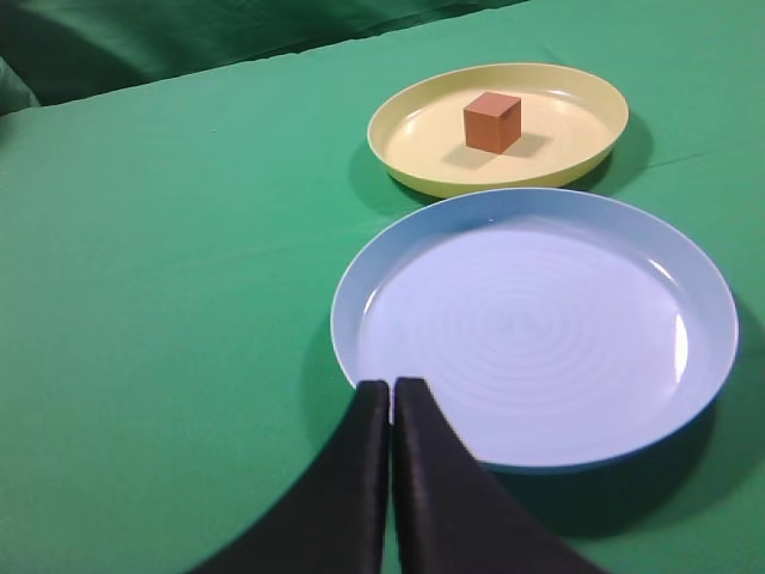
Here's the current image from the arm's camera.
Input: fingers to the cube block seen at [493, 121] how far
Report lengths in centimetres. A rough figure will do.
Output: The cube block seen at [493, 121] is 36 centimetres away.
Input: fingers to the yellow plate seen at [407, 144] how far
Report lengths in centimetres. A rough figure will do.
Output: The yellow plate seen at [407, 144] is 39 centimetres away.
